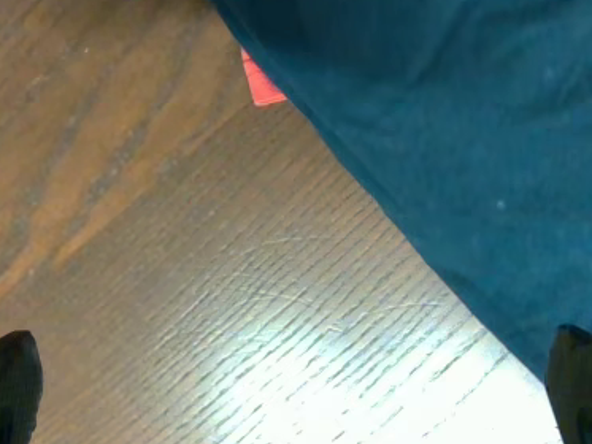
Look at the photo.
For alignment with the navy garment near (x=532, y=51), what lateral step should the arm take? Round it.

right by 0.10 meters

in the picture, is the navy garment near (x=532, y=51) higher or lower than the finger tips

higher

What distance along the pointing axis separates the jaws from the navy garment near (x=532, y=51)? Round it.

~0.13 meters

